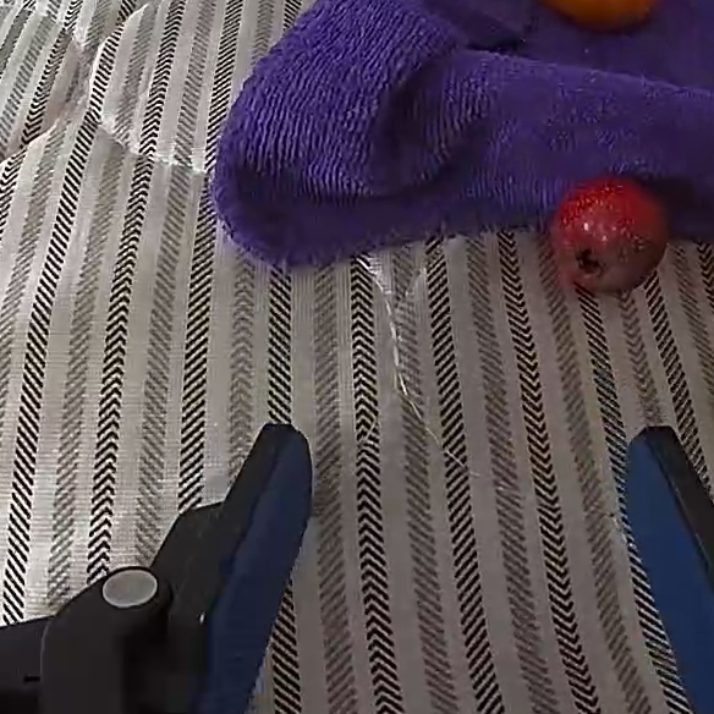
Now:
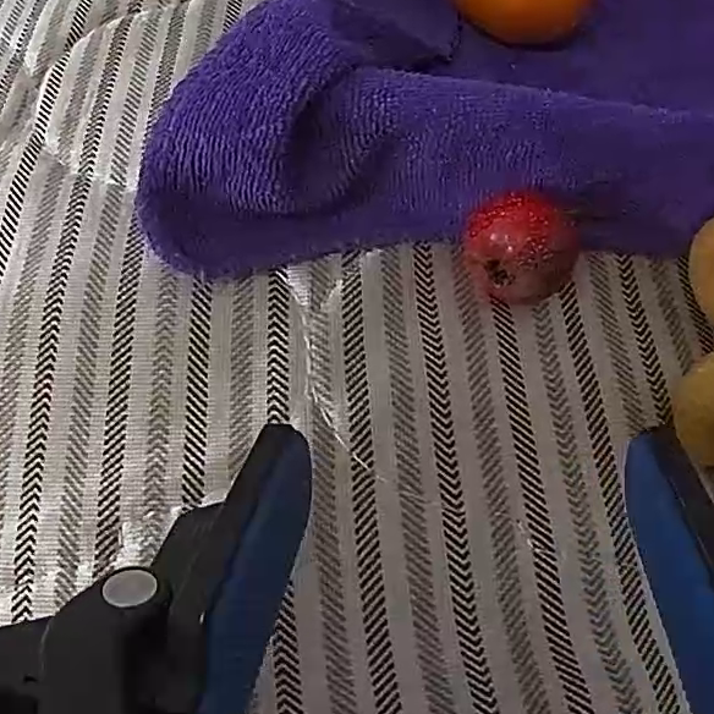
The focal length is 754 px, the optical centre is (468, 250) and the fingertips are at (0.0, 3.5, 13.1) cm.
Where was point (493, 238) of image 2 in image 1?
[586, 227]
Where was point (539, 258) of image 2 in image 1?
[633, 248]
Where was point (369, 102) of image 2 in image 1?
[466, 84]
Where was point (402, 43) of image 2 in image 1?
[479, 23]
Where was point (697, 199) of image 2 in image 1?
out of view
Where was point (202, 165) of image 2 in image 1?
[286, 147]
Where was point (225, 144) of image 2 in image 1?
[312, 126]
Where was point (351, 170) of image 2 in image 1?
[442, 154]
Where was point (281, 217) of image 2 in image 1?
[368, 201]
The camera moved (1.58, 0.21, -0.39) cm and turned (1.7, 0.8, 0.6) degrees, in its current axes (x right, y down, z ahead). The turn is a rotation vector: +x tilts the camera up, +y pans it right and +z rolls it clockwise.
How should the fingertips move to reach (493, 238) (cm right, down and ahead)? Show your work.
Match in image 1: (586, 227)
Lens distortion: small
Corrected for the turn = (586, 227) rotated by (-1.7, -0.8, -0.6) degrees = (575, 248)
Parallax in x = 575 - 493 = 82 px
Pixels from centre = 575 - 468 = 107 px
Depth = (focal length * move right - pixels from centre * move ahead) / parallax = (754 * 1.58 - 107 * (-0.39)) / 82 = (1191.32 - (-41.73)) / 82 = 1233.05 / 82 = 15.0 cm
Right of the camera = (x - centre x) * depth / focal length = (493 - 468) * 15.0 / 754 = 0.5 cm
Down from the camera = (y - centre y) * depth / focal length = (238 - 250) * 15.0 / 754 = -0.2 cm
From the fingertips = (right, down, depth) - fingertips = (0.5, -0.2, 15.0) - (0.0, 3.5, 13.1) = (0.5, -3.7, 1.9) cm
Between the fingers? no
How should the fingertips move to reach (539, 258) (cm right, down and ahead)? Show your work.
Match in image 1: (633, 248)
Lens distortion: small
Corrected for the turn = (633, 248) rotated by (-1.7, -0.8, -0.6) degrees = (622, 269)
Parallax in x = 622 - 539 = 83 px
Pixels from centre = 622 - 468 = 154 px
Depth = (focal length * move right - pixels from centre * move ahead) / parallax = (754 * 1.58 - 154 * (-0.39)) / 83 = (1191.32 - (-60.06)) / 83 = 1251.38 / 83 = 15.1 cm
Right of the camera = (x - centre x) * depth / focal length = (539 - 468) * 15.1 / 754 = 1.4 cm
Down from the camera = (y - centre y) * depth / focal length = (258 - 250) * 15.1 / 754 = 0.2 cm
From the fingertips = (right, down, depth) - fingertips = (1.4, 0.2, 15.1) - (0.0, 3.5, 13.1) = (1.4, -3.3, 2.0) cm
Between the fingers? no
